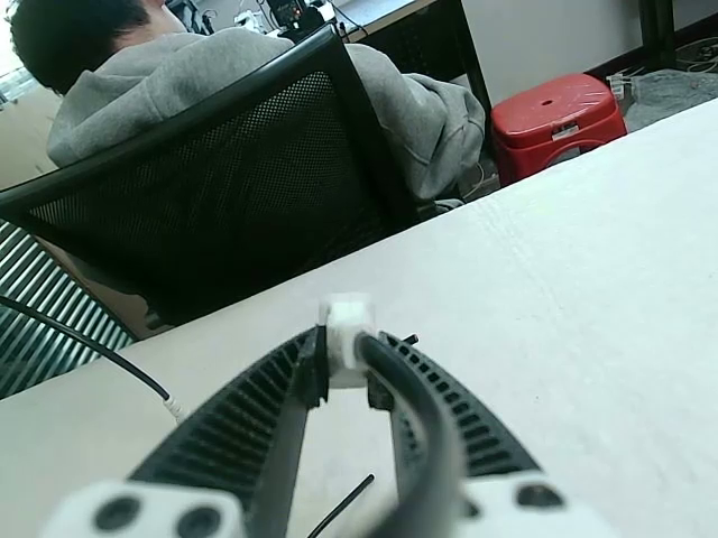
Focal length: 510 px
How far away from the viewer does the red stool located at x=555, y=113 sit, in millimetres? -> 893 millimetres.
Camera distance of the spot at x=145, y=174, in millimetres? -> 514 millimetres.
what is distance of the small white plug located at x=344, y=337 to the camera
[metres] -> 0.131 metres.
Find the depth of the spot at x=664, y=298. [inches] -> 12.1 inches.
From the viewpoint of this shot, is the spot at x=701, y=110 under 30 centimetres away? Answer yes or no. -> No.
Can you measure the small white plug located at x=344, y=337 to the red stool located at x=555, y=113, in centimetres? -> 88.6 centimetres.
